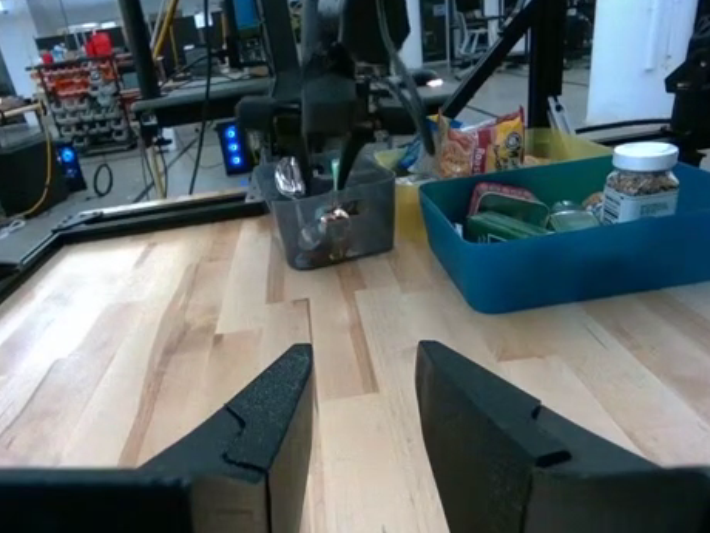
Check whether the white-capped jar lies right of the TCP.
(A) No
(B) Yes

(B)

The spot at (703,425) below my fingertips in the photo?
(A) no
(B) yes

(B)

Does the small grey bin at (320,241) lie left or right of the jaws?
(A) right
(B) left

(B)

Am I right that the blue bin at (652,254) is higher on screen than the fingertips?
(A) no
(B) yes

(B)

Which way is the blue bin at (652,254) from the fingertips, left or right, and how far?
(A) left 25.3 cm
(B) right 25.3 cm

(B)

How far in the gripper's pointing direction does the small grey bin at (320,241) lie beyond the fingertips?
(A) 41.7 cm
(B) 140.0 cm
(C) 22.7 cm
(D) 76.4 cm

(A)

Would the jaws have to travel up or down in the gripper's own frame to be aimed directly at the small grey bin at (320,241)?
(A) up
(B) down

(B)

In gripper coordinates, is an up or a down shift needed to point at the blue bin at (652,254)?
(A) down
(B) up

(A)

